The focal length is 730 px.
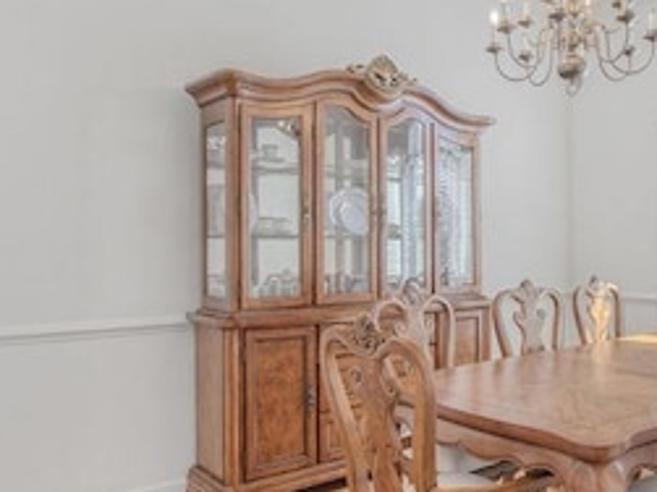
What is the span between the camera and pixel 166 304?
11.7ft

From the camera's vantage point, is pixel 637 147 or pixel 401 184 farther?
pixel 637 147

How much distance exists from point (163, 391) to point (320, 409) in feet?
2.38

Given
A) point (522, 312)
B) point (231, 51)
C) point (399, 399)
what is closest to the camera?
point (399, 399)

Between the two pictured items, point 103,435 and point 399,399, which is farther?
point 103,435

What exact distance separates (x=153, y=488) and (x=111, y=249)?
3.62ft

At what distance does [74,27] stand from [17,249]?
3.19ft

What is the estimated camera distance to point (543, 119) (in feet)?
16.3

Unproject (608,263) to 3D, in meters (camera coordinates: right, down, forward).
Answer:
(1.95, 0.12, 4.75)

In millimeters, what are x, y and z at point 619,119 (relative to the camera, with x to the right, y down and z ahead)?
(1988, -869, 4679)

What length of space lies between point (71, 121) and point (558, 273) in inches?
126

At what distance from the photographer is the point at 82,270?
341 centimetres

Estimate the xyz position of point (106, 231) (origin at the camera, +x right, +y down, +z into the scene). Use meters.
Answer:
(-0.93, -0.06, 3.46)

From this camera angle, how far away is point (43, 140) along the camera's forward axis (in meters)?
3.34

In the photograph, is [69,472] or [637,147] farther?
[637,147]

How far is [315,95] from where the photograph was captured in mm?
3500

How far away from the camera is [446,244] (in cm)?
401

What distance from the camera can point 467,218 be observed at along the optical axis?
4.14 metres

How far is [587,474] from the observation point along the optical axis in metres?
1.67

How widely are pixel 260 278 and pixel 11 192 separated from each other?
1.03 m

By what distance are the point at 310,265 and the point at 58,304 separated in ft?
3.43

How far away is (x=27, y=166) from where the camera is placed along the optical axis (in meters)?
3.31

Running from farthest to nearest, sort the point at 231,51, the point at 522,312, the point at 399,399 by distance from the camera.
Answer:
the point at 231,51 > the point at 522,312 > the point at 399,399
